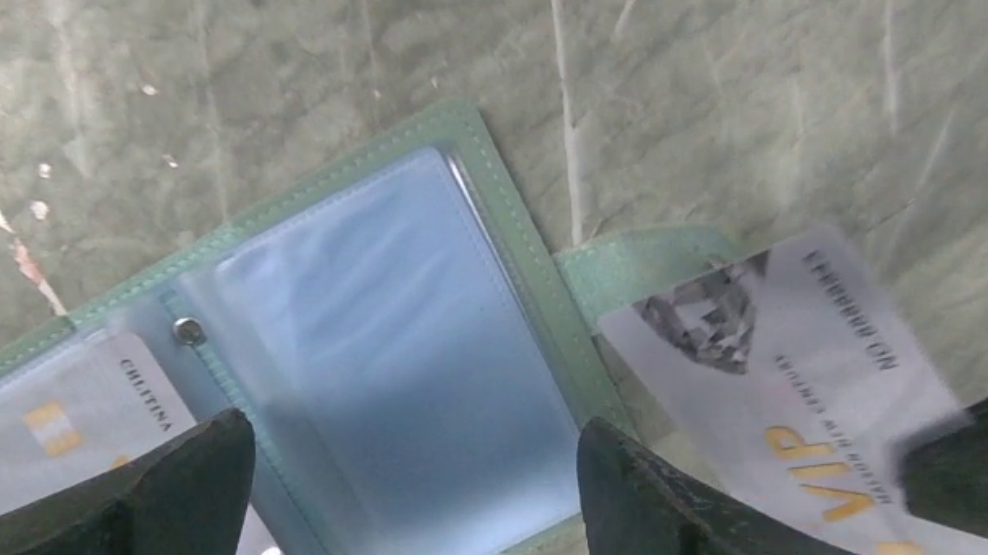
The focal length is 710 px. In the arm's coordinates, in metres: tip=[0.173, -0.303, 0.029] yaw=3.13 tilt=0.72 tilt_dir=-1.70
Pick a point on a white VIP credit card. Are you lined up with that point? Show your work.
White VIP credit card: pixel (82, 412)
Going straight down, the gripper lands at: (409, 408)
Error right in the image ≈ -0.072 m
Error up in the image ≈ 0.000 m
Image right, in the arm's axes = (cos(yaw), sin(yaw)) = (cos(3.13), sin(3.13)) = (-1.000, 0.012)
Image up, in the arm's axes = (-sin(yaw), cos(yaw)) = (-0.012, -1.000)
Move = error right * image right + error up * image up = -0.072 * (-1.000, 0.012) + 0.000 * (-0.012, -1.000) = (0.072, -0.001) m
Goal = tip + move = (0.173, -0.303) + (0.072, -0.001) = (0.245, -0.304) m
Distance to move = sqrt(0.072^2 + (-0.001)^2) = 0.072 m
Lined up (within 0.02 m)? 0.072 >= 0.02, so no
